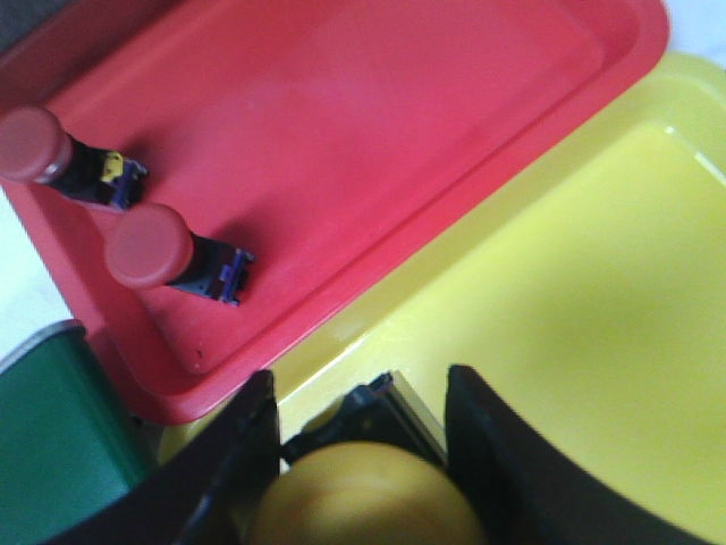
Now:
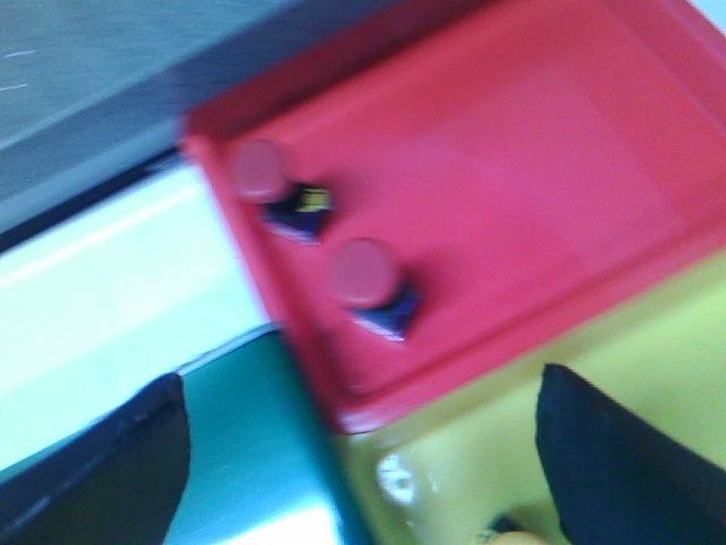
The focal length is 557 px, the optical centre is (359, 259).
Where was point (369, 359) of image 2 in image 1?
[210, 332]
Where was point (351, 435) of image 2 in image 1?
[189, 422]
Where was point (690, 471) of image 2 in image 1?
on the gripper
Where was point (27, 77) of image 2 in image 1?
out of view
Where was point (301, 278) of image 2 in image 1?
hidden
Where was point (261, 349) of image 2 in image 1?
[50, 355]
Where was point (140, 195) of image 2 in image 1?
out of view
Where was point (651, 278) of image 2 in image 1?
[479, 187]
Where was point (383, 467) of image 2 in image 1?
hidden
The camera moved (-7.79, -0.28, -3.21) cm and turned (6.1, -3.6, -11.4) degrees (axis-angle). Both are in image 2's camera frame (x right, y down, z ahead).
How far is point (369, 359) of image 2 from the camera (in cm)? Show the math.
In image 1: (210, 332)
Lens distortion: small
With the camera's turn undone = (210, 332) rotated by (-6.1, 3.6, 11.4) degrees = (227, 364)
Shift in x = 227 − 369 = -142 px
Pixels from centre = 227 − 359 = -132 px
Depth = (focal length × move right − pixels from centre × move ahead) / shift = (557 × (-7.79) − (-132) × (-3.21)) / (-142) = (-4339.03 − 423.72) / (-142) = -4762.75 / (-142) = 33.5 cm
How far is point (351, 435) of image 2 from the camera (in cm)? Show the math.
In image 1: (189, 422)
Lens distortion: small
With the camera's turn undone = (189, 422) rotated by (-6.1, 3.6, 11.4) degrees = (186, 450)
Shift in x = 186 − 351 = -165 px
Pixels from centre = 186 − 359 = -173 px
Depth = (focal length × move right − pixels from centre × move ahead) / shift = (557 × (-7.79) − (-173) × (-3.21)) / (-165) = (-4339.03 − 555.33) / (-165) = -4894.36 / (-165) = 29.7 cm
